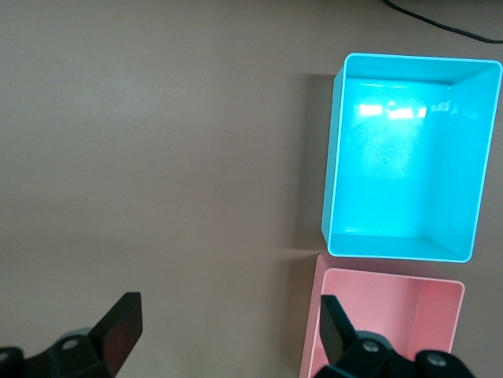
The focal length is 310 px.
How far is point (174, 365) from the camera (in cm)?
64.8
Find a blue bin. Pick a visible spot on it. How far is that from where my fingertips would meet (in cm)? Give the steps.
Where the fingertips would meet: pixel (233, 301), depth ≈ 16.4 cm
Blue bin: pixel (411, 125), depth ≈ 56.9 cm
Ahead = object depth - fingertip depth = 56.9 - 16.4 = 40.5 cm
Right of the fingertips ≈ 30.8 cm
Down from the fingertips ≈ -18.1 cm
Total distance = √(ahead² + right² + down²) = √(40.5² + 30.8² + (-18.1)²) = 54.0 cm
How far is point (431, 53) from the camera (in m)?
0.551
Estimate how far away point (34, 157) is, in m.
0.589
